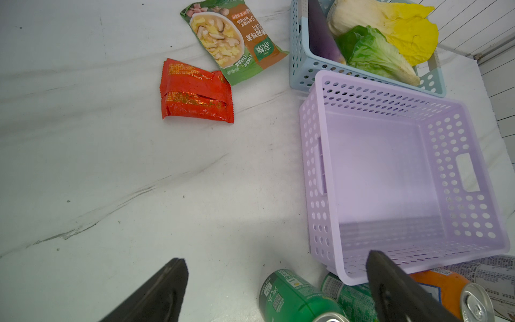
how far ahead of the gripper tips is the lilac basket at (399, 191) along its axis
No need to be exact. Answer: 23 centimetres
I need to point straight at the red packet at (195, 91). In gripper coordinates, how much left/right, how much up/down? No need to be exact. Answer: 9 centimetres left, 6 centimetres up
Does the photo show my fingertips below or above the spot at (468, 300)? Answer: above
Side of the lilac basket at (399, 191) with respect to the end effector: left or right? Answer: right
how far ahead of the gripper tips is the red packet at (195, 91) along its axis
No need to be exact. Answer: 20 centimetres
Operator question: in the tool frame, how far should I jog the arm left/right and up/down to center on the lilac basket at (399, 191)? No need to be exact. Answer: 27 centimetres right, 12 centimetres down
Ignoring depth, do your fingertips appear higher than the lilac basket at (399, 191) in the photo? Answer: no
